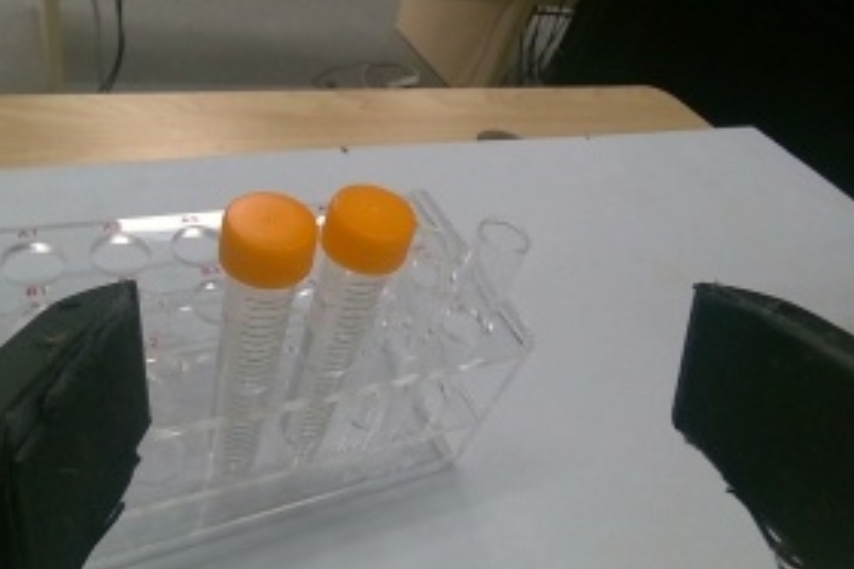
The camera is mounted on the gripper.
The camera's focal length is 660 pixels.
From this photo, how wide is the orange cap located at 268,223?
2 cm
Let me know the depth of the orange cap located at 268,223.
14 cm
